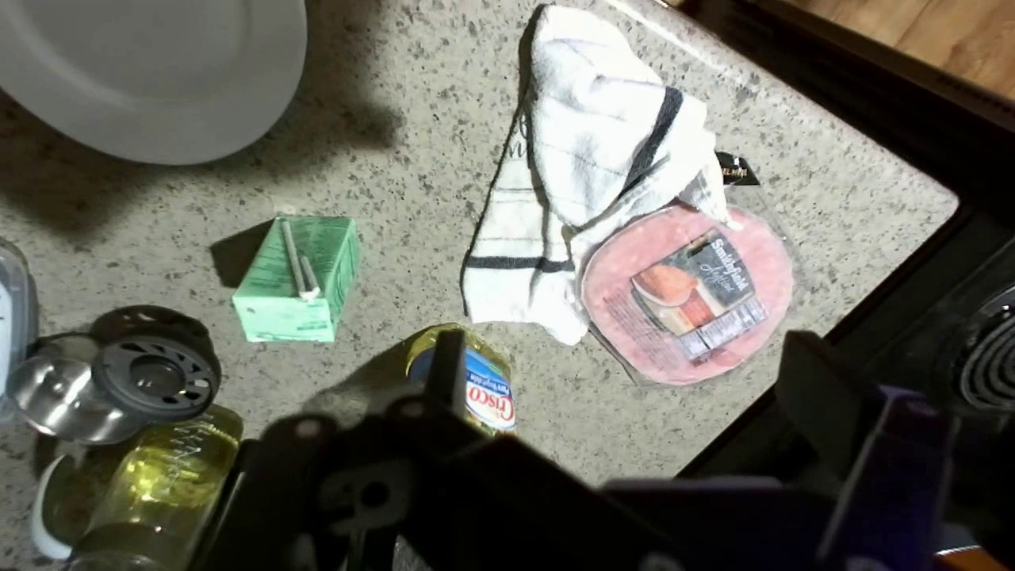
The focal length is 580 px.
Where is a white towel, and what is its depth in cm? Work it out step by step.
Position in the image: (603, 119)
Endpoints: (500, 158), (730, 217)
Size in pixels = √((730 - 500)² + (217 - 158)²) = 237 px
True size ≈ 17.9 cm
Distance from the camera = focal length × true size / size in pixels = 580 × 17.9 / 237 = 43.8 cm
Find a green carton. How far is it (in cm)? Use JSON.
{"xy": [296, 277], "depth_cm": 40.9}
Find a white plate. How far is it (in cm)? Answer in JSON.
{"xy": [158, 86], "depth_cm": 40.6}
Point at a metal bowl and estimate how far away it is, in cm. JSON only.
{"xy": [67, 389], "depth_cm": 51.8}
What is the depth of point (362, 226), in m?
0.489
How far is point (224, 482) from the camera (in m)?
0.575
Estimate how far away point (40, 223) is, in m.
0.471
